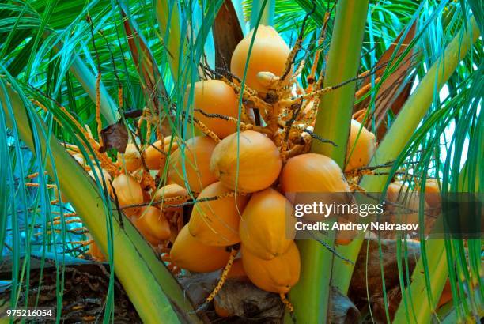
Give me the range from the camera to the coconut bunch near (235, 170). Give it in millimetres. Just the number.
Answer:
2500
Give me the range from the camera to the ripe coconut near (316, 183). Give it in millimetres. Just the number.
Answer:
2533
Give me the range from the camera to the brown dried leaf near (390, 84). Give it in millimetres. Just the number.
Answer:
3187
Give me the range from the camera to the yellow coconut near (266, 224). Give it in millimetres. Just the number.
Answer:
2509
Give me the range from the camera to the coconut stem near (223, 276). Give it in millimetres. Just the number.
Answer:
2644
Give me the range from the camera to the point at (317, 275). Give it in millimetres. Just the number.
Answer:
2682
